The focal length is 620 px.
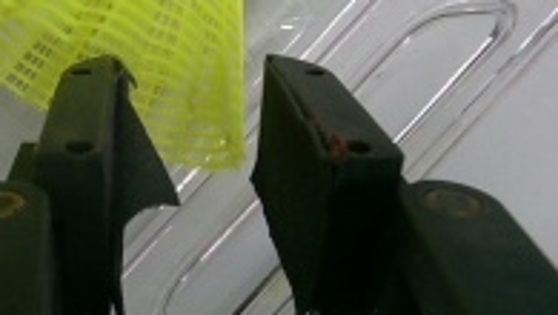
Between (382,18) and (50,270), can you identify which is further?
(382,18)

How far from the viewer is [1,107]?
5.71 inches

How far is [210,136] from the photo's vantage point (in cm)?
14.0

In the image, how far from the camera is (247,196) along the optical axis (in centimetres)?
17.4

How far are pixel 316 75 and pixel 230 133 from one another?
0.124ft

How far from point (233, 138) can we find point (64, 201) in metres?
0.066

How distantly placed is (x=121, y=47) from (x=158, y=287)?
6.5 cm

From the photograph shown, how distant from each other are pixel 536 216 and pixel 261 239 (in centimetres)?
10.0

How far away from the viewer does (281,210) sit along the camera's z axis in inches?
4.04

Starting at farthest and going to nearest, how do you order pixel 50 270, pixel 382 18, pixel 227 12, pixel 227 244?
pixel 382 18 → pixel 227 244 → pixel 227 12 → pixel 50 270

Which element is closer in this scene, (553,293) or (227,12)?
(553,293)

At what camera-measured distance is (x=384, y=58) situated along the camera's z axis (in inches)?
7.95

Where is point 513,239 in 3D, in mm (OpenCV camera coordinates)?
(26, 9, 78)

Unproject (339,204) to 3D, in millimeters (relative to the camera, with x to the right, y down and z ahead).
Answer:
(7, 6, 84)

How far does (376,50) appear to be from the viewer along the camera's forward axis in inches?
7.91

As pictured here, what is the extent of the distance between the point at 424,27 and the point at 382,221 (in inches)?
5.41

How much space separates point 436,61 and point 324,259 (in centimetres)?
13.8

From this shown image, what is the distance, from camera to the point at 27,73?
0.416 feet

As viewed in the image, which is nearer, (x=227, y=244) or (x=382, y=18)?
(x=227, y=244)

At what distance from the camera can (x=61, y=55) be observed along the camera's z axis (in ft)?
0.411

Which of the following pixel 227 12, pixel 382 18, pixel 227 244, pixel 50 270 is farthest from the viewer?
pixel 382 18

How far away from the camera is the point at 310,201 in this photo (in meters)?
0.090

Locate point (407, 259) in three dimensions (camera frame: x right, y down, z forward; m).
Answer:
(0.015, 0.012, 0.079)
